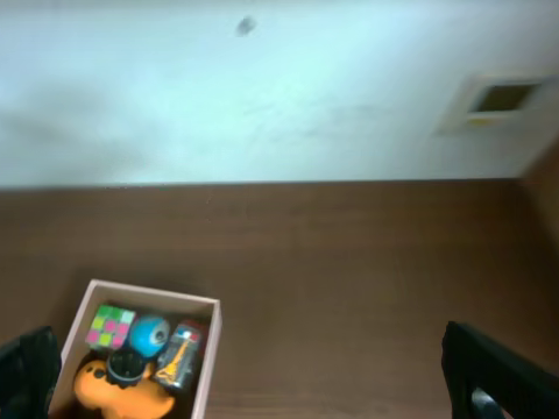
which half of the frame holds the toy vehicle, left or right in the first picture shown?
Left.
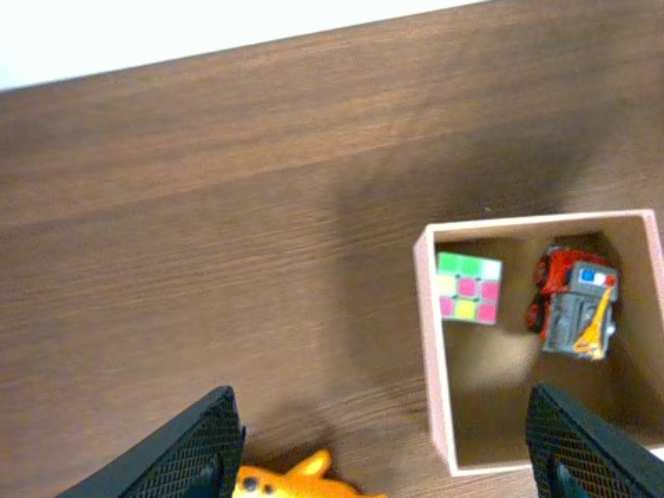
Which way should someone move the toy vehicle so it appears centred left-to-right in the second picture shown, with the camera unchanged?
Left.
